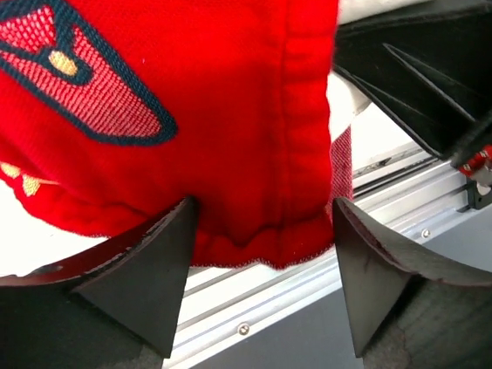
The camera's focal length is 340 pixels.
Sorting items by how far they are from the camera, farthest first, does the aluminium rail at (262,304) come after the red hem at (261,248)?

no

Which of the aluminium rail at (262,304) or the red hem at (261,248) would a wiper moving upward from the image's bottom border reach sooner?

the aluminium rail

